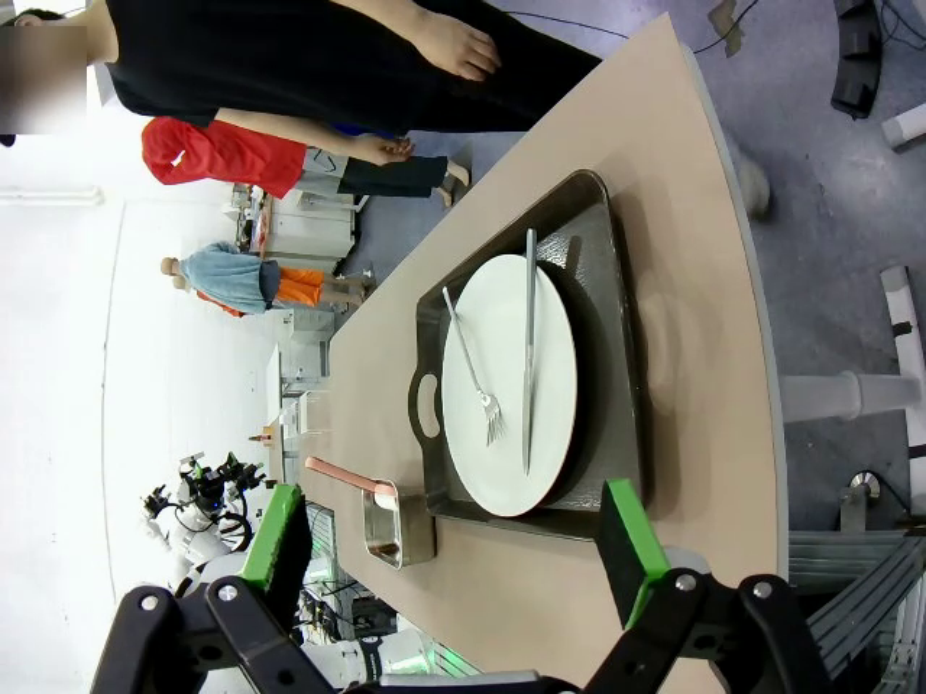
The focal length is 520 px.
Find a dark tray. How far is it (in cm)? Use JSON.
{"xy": [580, 249], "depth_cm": 44.0}
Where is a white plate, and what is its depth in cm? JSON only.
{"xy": [494, 300], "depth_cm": 54.3}
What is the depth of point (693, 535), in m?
0.319
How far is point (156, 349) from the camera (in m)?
4.337
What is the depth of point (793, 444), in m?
1.029
